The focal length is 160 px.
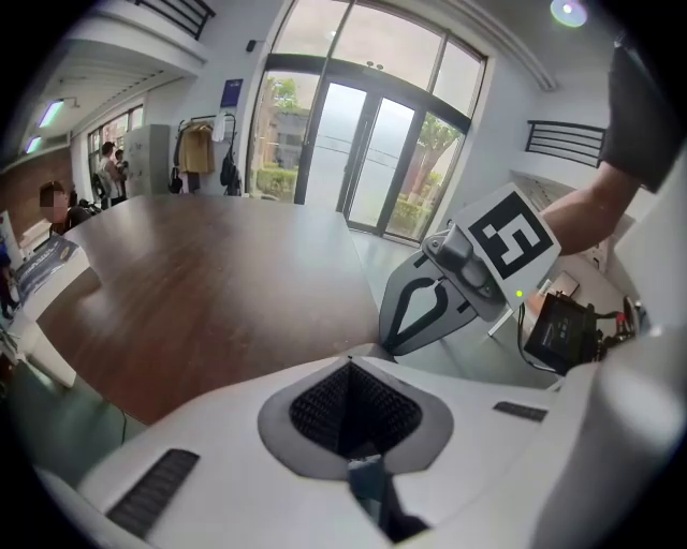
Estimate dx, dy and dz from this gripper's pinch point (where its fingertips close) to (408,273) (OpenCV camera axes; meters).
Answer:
(0.058, -0.056, 0.056)

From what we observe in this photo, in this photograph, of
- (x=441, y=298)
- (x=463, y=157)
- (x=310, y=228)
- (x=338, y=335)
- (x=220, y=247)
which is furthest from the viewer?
(x=463, y=157)

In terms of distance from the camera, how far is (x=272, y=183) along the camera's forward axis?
2424mm

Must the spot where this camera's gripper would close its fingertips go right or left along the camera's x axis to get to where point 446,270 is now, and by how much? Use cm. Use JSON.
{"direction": "right", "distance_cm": 9.1}

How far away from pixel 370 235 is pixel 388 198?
29.39 inches

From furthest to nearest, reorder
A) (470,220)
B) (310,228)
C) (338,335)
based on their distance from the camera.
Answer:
(310,228), (338,335), (470,220)

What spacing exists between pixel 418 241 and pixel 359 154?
79.61 inches

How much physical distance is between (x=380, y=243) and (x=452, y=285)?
8.996 ft

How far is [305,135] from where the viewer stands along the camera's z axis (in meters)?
2.016

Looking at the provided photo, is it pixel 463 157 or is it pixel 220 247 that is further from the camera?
pixel 463 157

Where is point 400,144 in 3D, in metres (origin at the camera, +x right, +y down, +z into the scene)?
(0.889, -2.180, 2.159)

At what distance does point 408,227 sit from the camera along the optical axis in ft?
10.015

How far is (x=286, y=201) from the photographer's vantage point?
2628 mm

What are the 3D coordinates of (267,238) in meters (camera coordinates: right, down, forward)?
(-0.189, -0.090, 0.361)

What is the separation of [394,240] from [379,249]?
75.8 cm

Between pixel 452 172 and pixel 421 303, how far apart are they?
2571 millimetres

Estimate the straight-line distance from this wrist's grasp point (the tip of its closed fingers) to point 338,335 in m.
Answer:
0.094

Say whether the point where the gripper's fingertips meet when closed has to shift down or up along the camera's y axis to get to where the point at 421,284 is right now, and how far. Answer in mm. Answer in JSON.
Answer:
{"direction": "up", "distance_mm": 44}

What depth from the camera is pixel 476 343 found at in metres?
1.290

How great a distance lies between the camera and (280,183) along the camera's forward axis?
7.998 feet

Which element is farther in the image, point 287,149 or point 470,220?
point 287,149

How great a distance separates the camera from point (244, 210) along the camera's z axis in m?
0.491

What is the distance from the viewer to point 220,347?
0.456 ft

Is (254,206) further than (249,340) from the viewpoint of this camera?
Yes

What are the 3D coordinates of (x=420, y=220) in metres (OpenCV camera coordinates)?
(1.453, -1.110, 2.958)

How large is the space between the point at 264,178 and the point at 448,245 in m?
3.148

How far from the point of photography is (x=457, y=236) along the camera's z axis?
0.397ft
